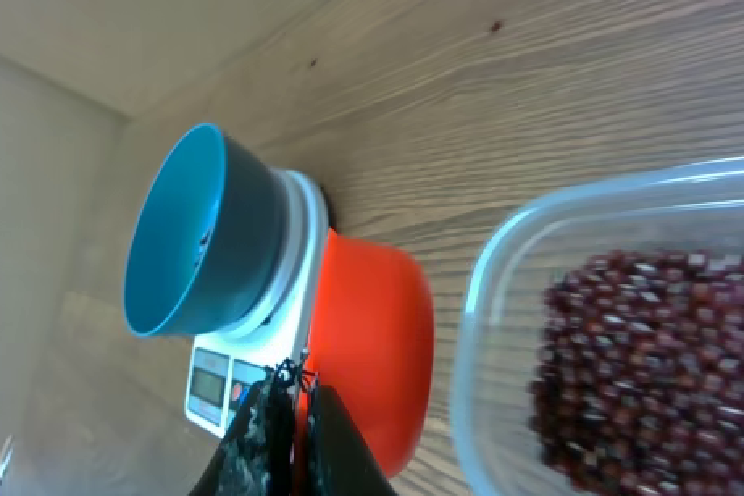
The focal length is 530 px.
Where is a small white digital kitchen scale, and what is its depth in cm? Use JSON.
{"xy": [249, 346], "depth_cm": 40.3}
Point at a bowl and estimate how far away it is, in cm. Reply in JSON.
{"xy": [739, 204], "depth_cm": 14.7}
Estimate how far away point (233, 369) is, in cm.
41.6
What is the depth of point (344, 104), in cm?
45.6
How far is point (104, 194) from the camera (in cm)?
108.7
